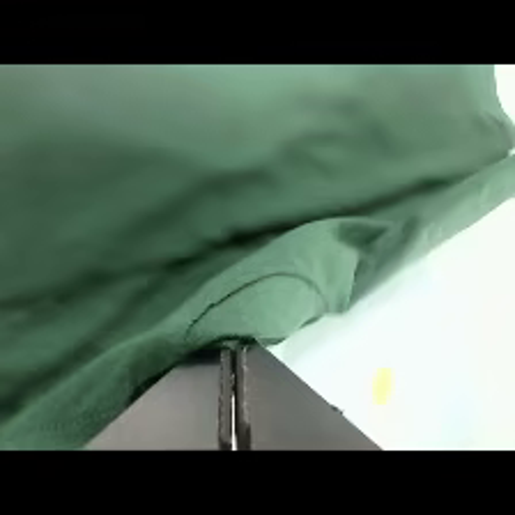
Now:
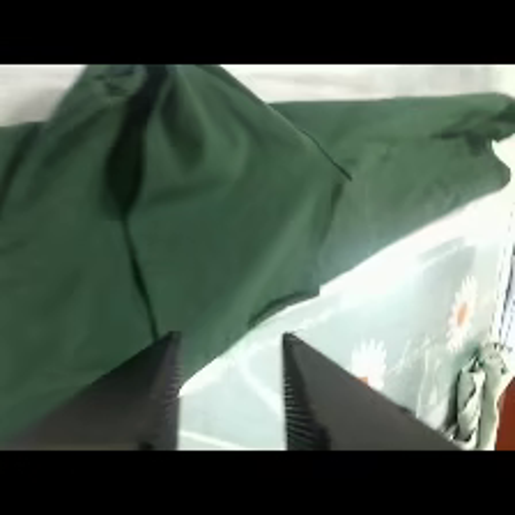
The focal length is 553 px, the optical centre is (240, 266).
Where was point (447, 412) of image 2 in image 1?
out of view
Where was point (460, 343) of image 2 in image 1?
out of view
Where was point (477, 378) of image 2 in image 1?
out of view
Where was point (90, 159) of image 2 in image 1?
out of view
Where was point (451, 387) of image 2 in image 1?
out of view
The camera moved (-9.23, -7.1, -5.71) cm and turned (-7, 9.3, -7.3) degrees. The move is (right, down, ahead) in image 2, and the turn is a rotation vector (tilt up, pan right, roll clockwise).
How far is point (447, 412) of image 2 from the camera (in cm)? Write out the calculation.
In image 1: out of view, so can't triangulate
Depth by eye ≈ 85.7 cm
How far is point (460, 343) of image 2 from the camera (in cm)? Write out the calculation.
In image 1: out of view, so can't triangulate
Depth by eye ≈ 83.5 cm
